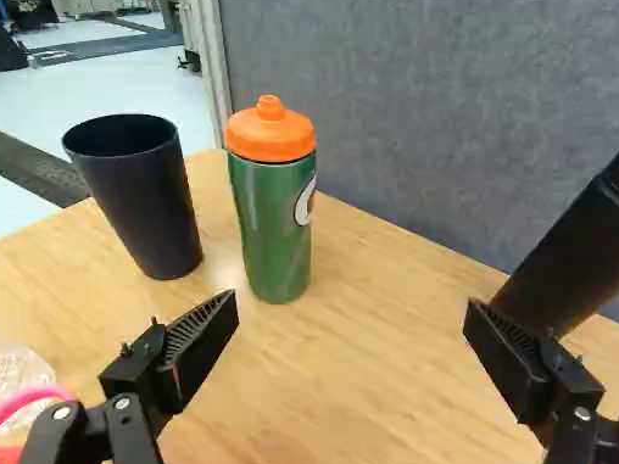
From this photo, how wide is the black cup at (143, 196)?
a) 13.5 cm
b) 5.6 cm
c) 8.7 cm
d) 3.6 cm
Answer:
c
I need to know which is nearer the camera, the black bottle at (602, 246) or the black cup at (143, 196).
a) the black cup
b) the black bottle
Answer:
b
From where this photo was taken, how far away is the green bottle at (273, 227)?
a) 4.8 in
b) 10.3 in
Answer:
b
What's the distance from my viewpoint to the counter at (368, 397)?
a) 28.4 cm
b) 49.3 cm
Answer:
a
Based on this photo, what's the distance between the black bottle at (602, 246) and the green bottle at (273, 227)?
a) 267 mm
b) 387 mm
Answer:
a
